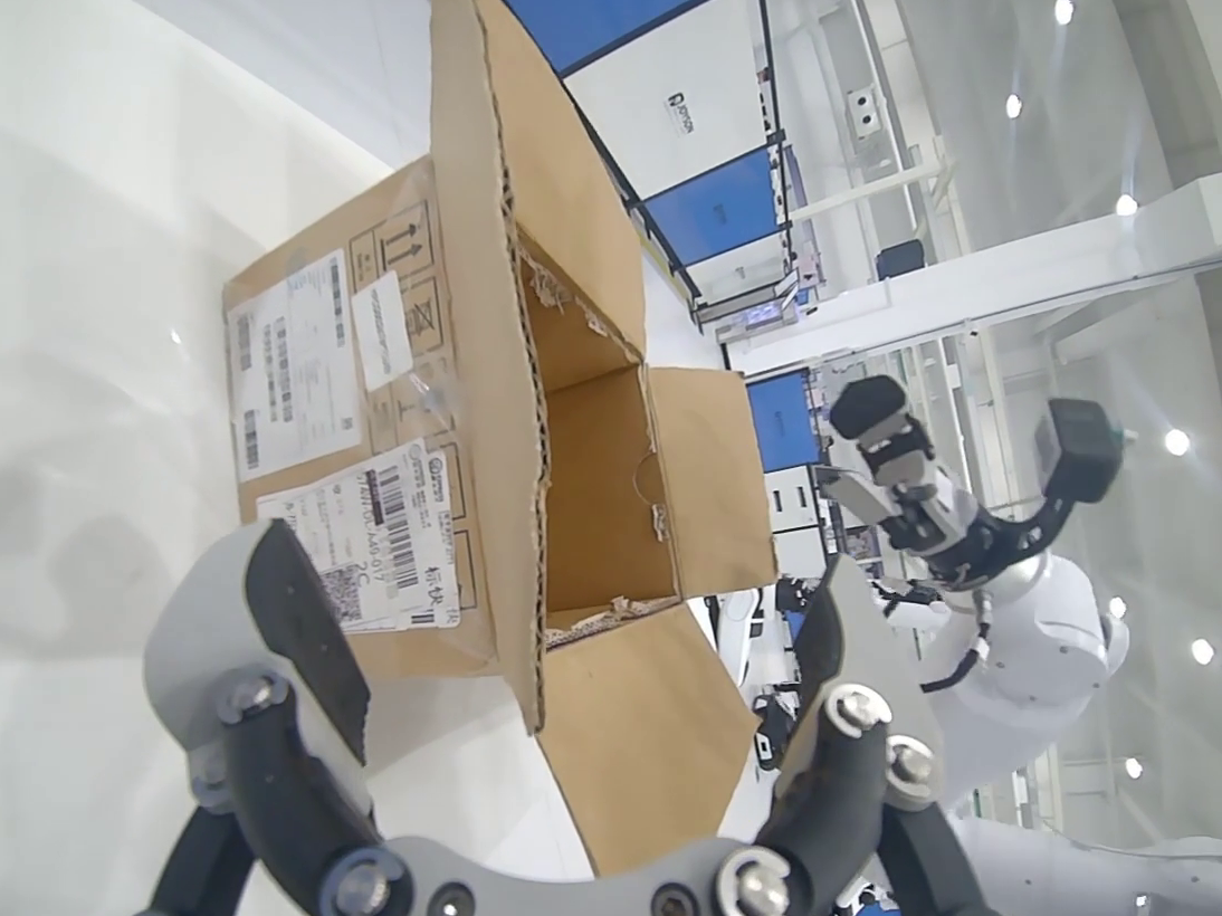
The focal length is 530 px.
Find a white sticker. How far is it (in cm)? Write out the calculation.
Position in the image: (290, 343)
Opposite edges: (287, 280), (301, 461)
Apparent span = sqrt((301 - 287)^2 + (461 - 280)^2) = 182 px
Physical span ≈ 9.7 cm
Distance from the camera = focal length * physical span / apparent span = 530 * 9.7 / 182 = 28.2 cm
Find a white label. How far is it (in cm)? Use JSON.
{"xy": [375, 527], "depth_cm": 24.3}
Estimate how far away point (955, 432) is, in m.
7.14
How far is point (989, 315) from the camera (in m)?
5.75
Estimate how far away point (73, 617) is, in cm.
21.6
